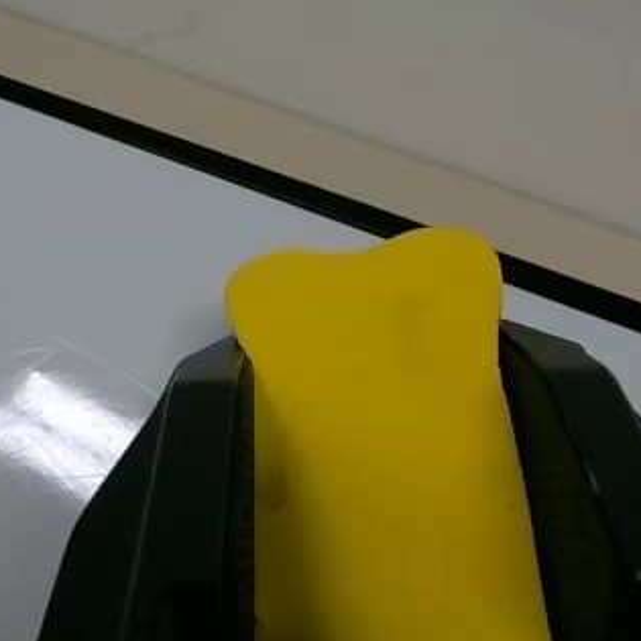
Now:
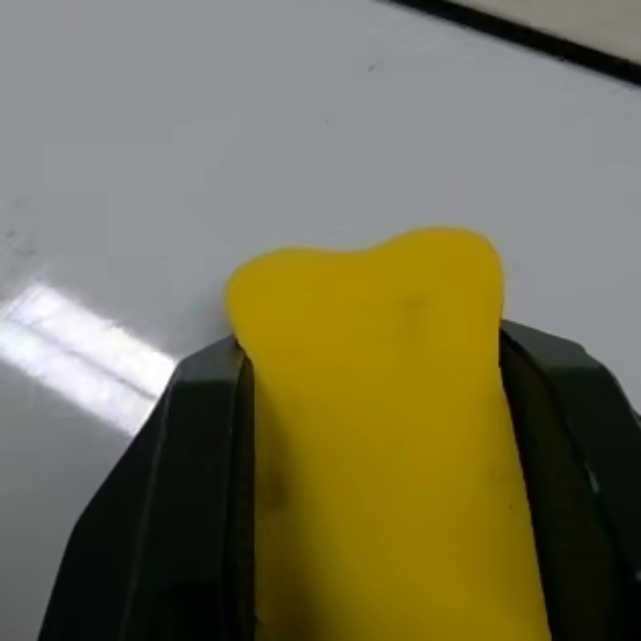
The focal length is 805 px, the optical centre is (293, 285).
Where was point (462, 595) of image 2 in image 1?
moved
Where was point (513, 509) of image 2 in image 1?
on the gripper
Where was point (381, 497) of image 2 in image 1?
moved
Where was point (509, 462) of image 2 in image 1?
on the gripper
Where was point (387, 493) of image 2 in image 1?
moved
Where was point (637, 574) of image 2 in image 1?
on the gripper
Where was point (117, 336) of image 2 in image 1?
hidden
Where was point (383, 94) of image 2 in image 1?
hidden
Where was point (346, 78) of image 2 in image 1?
hidden
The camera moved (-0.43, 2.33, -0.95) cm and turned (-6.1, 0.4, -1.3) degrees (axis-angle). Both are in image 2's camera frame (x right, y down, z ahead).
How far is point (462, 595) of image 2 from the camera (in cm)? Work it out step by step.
Same point in image 1: it moved, so can't triangulate
Depth by eye ~ 7.7 cm
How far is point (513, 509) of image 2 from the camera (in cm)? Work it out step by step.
Same point in image 1: it moves with the camera, so can't triangulate
Depth by eye ~ 8.2 cm
